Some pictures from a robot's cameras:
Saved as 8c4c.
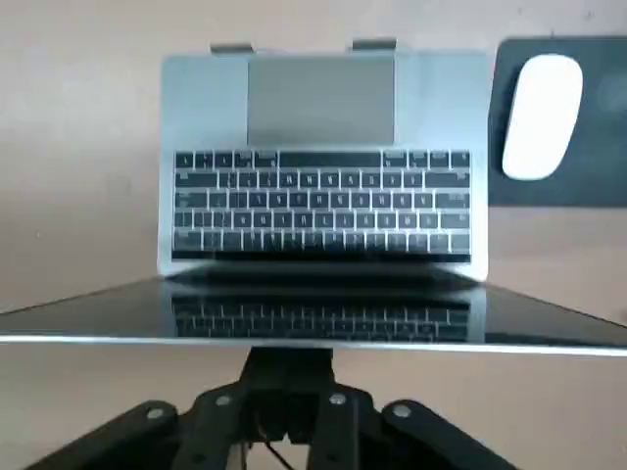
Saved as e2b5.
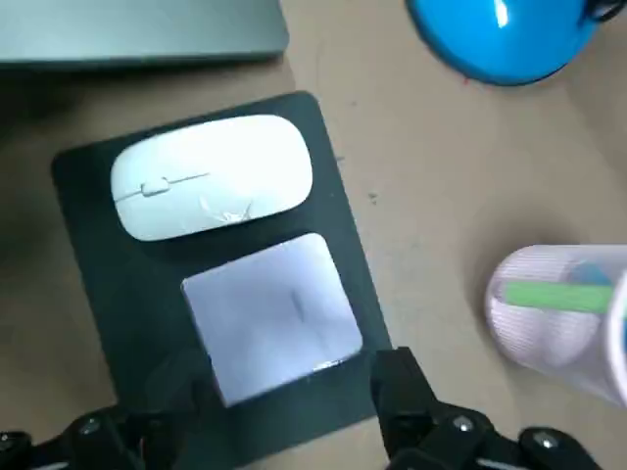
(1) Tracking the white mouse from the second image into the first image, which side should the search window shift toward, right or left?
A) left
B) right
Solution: B) right
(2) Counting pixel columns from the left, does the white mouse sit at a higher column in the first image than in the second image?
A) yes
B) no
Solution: A) yes
